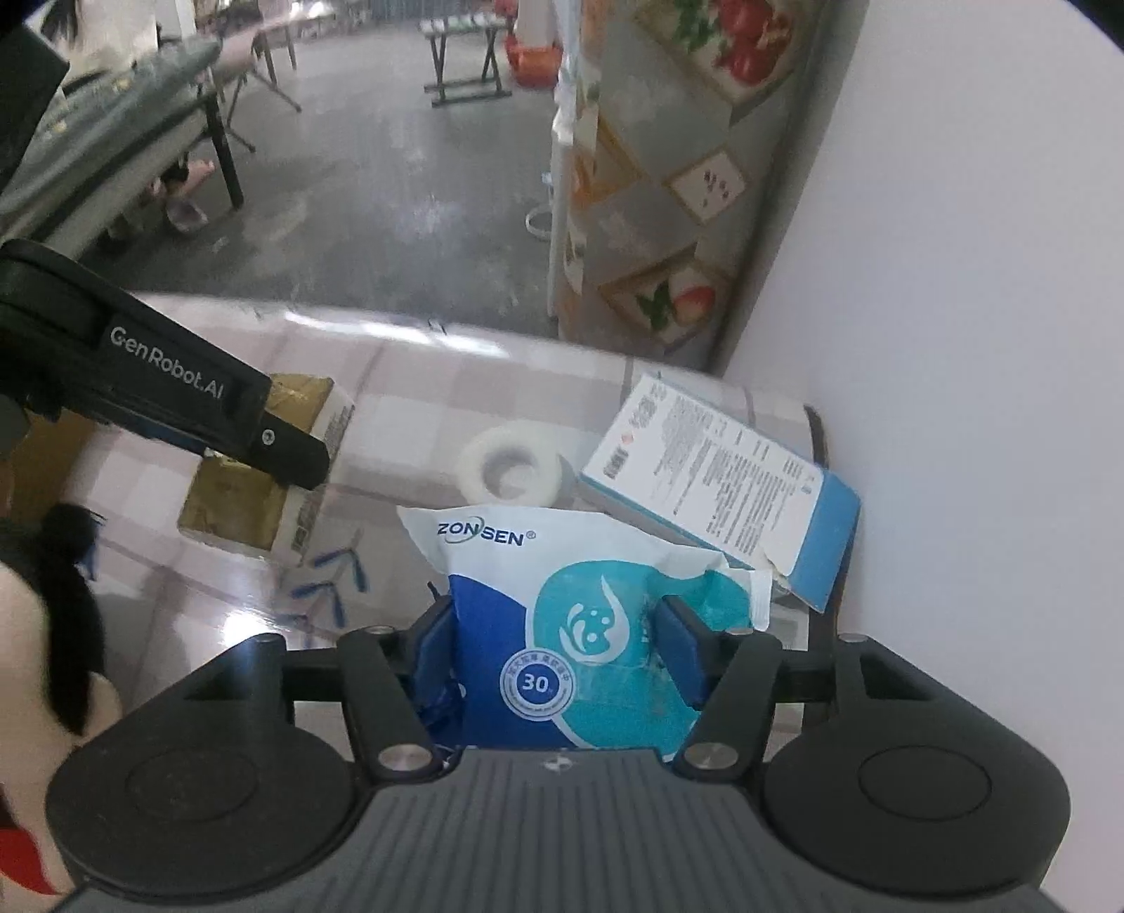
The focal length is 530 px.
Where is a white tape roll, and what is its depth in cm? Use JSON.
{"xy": [510, 470], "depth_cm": 25.6}
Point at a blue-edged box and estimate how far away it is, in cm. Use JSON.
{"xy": [710, 463], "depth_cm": 23.9}
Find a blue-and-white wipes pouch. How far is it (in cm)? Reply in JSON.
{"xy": [563, 633], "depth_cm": 11.9}
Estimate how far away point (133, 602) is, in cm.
21.0
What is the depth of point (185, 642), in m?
0.20
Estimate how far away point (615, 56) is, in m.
0.30
